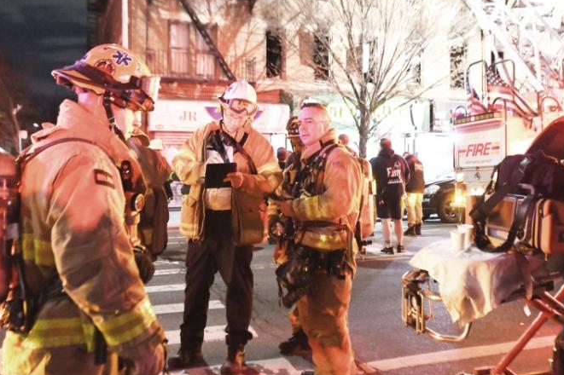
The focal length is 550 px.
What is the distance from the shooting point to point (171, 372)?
410 centimetres

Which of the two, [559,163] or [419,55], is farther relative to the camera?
[419,55]

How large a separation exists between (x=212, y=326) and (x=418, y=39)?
15145 millimetres

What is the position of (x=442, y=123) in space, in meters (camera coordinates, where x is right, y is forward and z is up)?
(6.89, 22.95, 2.77)

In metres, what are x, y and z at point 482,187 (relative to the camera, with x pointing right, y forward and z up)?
(3.84, 10.19, -0.01)

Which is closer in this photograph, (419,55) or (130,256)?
(130,256)

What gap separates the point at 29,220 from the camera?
1.95 metres

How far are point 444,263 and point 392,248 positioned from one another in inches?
256

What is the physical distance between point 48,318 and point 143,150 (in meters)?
1.08

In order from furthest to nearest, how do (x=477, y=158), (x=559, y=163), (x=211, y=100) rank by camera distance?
(x=211, y=100) → (x=477, y=158) → (x=559, y=163)

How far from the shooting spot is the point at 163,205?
9.28ft

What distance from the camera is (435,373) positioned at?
3930mm

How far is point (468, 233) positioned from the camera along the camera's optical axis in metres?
3.07

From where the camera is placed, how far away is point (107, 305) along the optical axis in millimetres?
1812

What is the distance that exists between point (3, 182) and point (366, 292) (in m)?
5.11

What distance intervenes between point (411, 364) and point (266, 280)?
3310 mm

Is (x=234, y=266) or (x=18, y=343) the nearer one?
(x=18, y=343)

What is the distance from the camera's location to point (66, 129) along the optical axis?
2029 mm

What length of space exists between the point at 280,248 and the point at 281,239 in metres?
0.07

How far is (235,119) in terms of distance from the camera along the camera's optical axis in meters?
4.00

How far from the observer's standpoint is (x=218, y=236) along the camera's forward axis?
13.2 ft

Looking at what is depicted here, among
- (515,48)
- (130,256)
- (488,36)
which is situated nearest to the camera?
(130,256)

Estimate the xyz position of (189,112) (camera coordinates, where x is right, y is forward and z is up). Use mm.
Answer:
(-3510, 21306, 2907)
